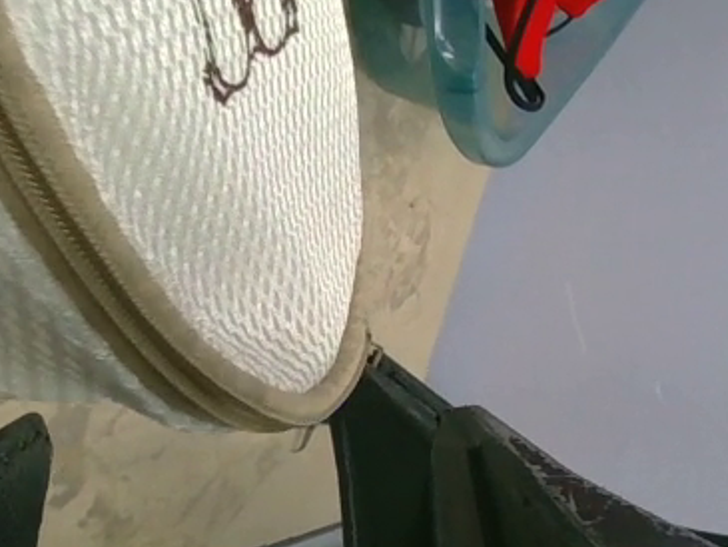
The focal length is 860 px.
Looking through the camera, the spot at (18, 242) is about 10.6 cm away.
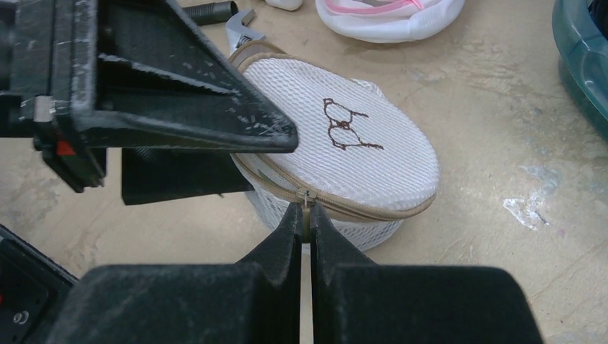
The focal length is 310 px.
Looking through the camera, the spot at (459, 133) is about 30.2 cm away.
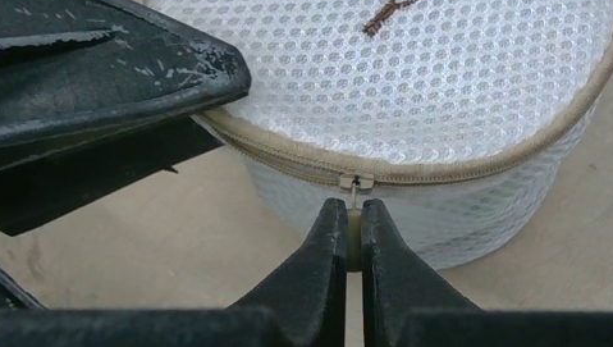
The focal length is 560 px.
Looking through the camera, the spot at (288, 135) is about 15.4 cm away.
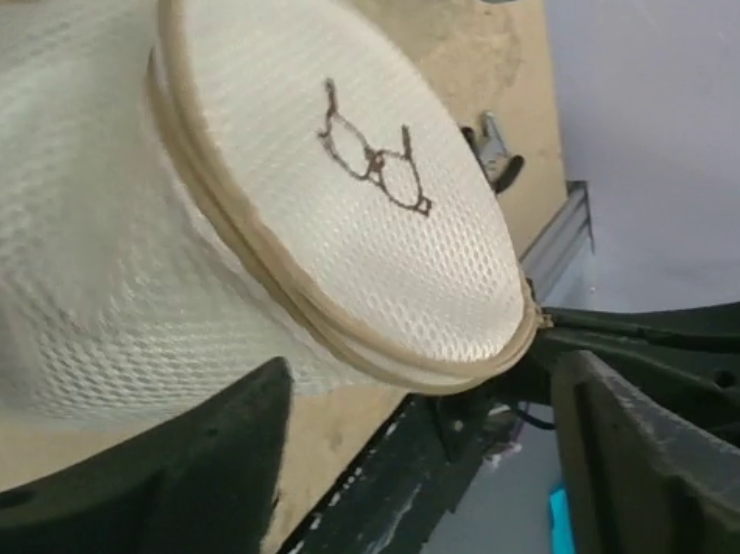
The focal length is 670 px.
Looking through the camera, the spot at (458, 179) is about 25.0 cm away.
